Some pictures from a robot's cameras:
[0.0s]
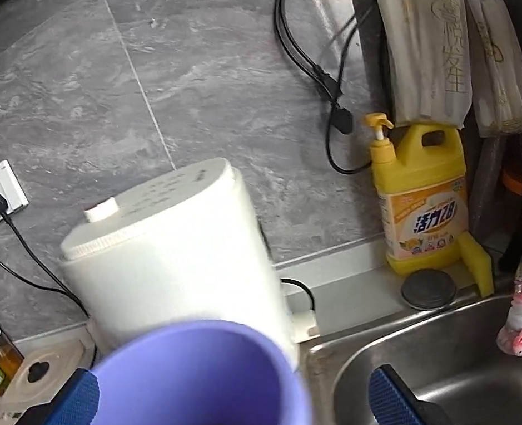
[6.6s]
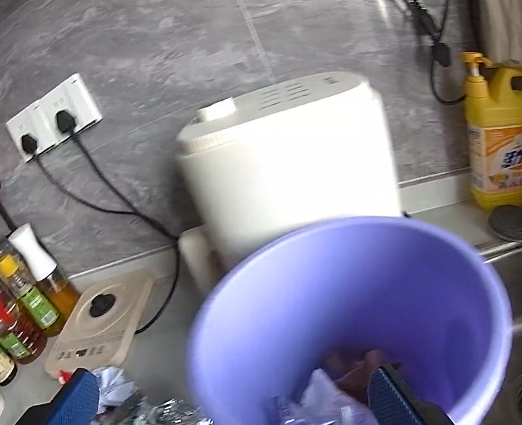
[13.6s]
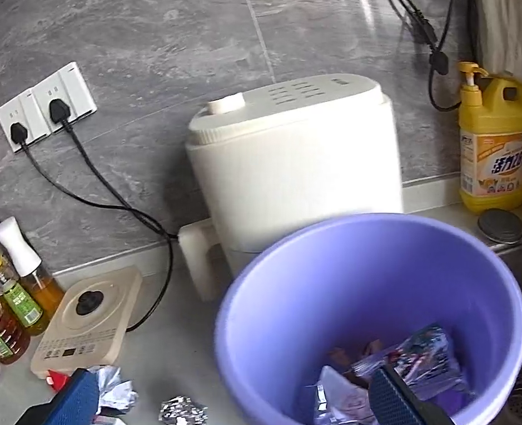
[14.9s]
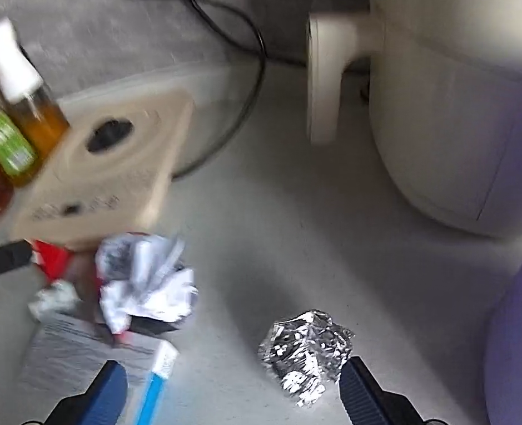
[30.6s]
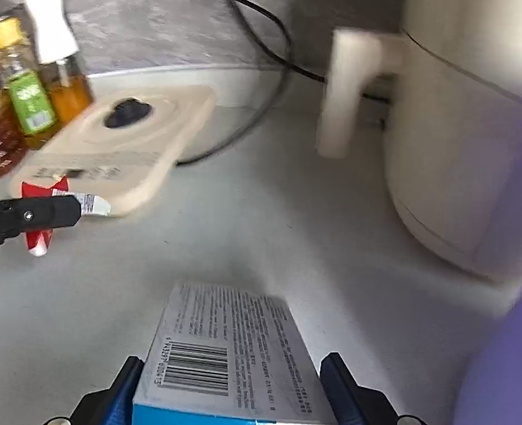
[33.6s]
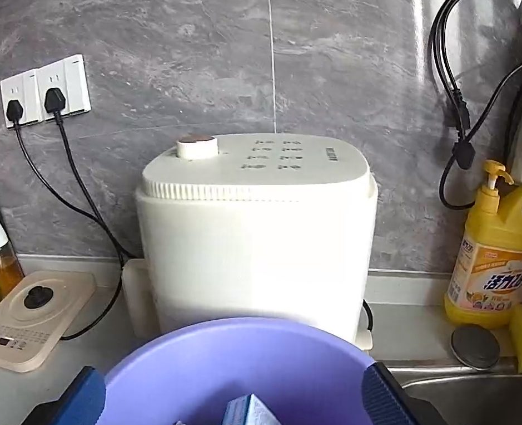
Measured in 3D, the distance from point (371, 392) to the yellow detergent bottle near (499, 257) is 40 centimetres.
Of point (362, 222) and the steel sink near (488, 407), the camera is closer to point (362, 222).
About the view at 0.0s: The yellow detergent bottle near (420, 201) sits 43 centimetres from the camera.
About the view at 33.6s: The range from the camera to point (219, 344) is 23 centimetres.
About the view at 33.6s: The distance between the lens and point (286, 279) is 24 centimetres.
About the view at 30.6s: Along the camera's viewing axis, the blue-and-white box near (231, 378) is 10 centimetres out.
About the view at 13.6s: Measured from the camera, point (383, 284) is 28 centimetres away.
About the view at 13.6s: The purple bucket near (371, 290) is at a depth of 28 centimetres.
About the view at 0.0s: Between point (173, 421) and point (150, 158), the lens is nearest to point (173, 421).
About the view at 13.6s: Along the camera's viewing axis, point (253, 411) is 14 centimetres out.
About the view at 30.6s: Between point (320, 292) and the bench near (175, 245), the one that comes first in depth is point (320, 292).
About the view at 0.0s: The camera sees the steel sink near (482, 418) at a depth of 36 centimetres.
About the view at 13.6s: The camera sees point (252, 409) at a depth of 15 centimetres.
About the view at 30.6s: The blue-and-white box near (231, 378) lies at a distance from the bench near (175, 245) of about 16 centimetres.
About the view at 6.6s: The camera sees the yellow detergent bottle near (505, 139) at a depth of 39 centimetres.
